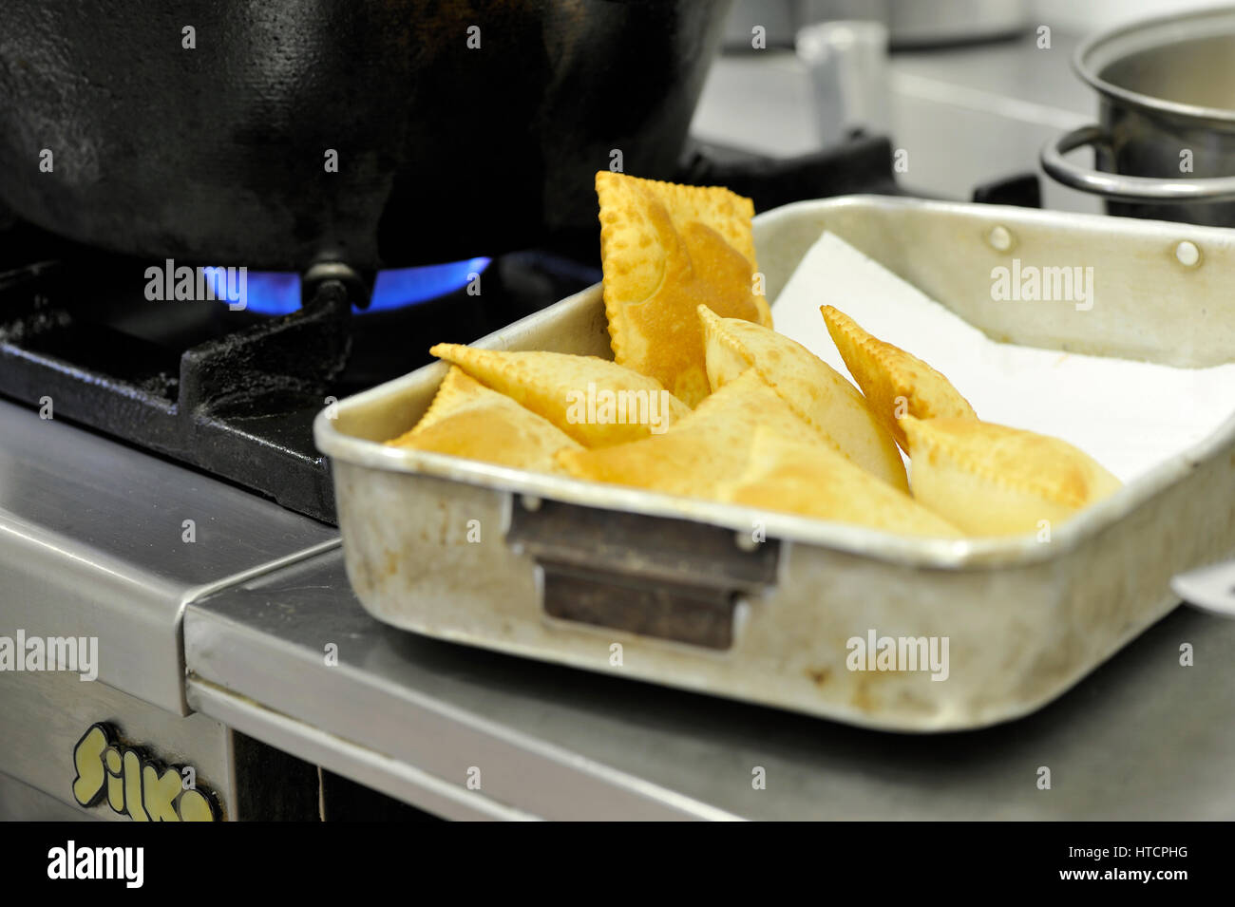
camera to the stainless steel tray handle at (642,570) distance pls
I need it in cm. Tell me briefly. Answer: Estimated at 83.1 cm.
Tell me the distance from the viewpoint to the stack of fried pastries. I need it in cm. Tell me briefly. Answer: About 91.0 cm.
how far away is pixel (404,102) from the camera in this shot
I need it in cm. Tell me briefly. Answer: Estimated at 107.4 cm.
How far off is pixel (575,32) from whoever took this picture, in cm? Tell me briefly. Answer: Looks like 109.9 cm.
